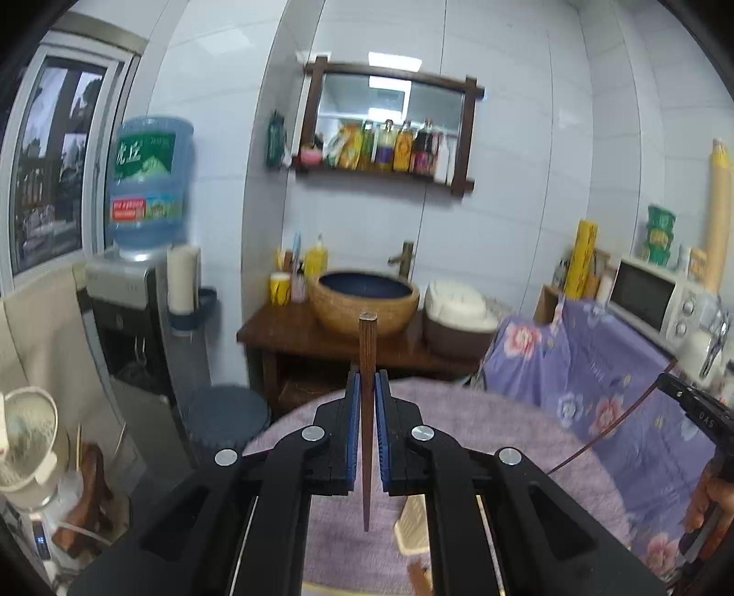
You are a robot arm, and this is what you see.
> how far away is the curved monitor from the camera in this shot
not in frame
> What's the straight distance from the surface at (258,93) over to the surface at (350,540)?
1.078 meters
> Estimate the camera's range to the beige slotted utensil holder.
0.264 meters
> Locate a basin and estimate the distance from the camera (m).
(365,300), 0.827 meters
